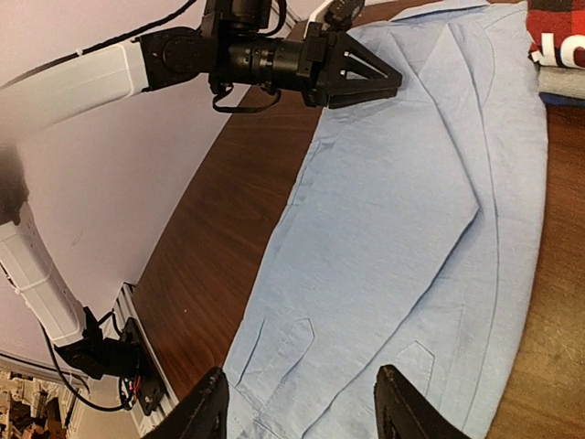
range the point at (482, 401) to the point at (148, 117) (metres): 0.632
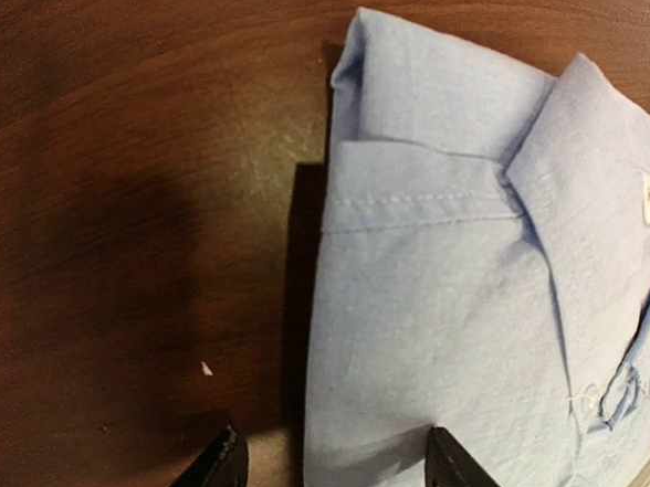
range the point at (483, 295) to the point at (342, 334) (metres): 0.037
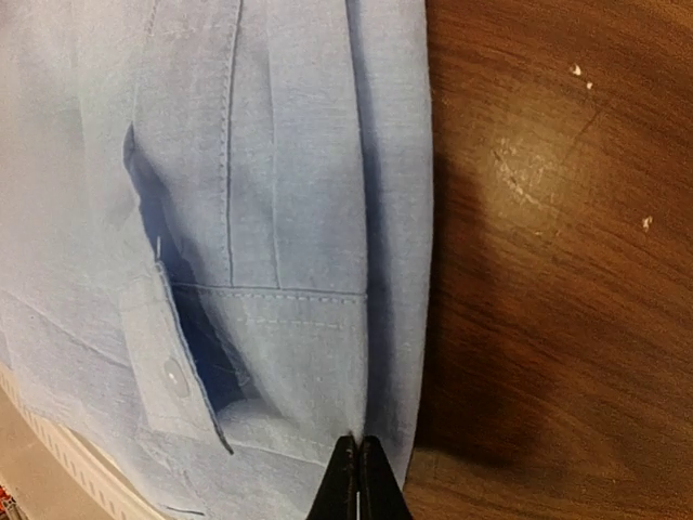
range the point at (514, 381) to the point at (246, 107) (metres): 0.105
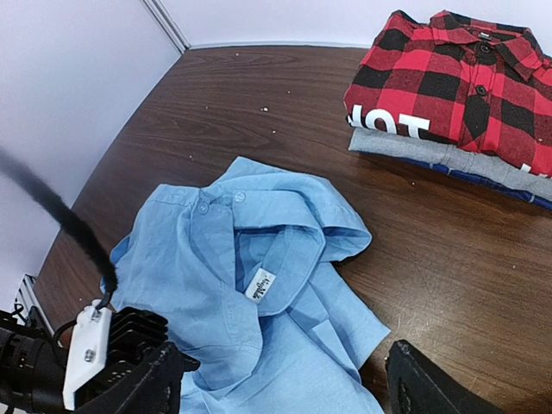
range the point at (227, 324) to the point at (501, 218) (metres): 0.296
